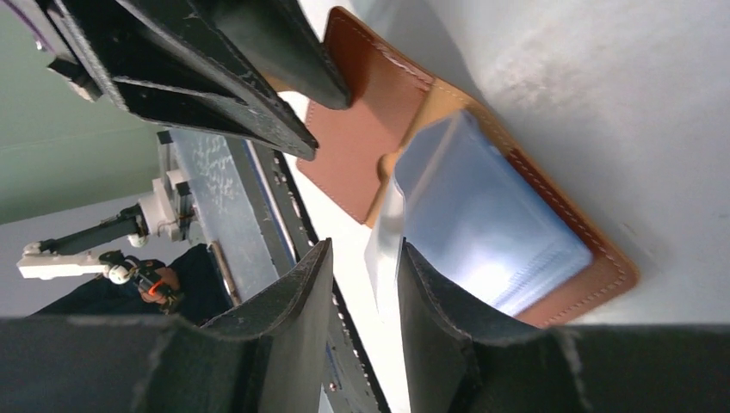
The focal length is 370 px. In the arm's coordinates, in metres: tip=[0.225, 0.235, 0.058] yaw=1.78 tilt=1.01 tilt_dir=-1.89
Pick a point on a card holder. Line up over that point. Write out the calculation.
Card holder: pixel (404, 98)
Spot straight below the gripper: (423, 225)
Gap right in the image ≈ -0.020 m
Gap up in the image ≈ 0.052 m
Image right, in the arm's axes = (cos(yaw), sin(yaw)) = (cos(1.78), sin(1.78)) = (-0.208, 0.978)
Image up, in the arm's axes = (-sin(yaw), cos(yaw)) = (-0.978, -0.208)
Move = gap right × image right + gap up × image up = -0.020 × (-0.208, 0.978) + 0.052 × (-0.978, -0.208) = (-0.047, -0.030) m
Target = tip + move = (0.225, 0.235) + (-0.047, -0.030) = (0.178, 0.205) m
Distance to move = √((-0.047)² + (-0.030)²) = 0.056 m
Lined up before the move (within 0.02 m)? 0.056 ≥ 0.02, so no
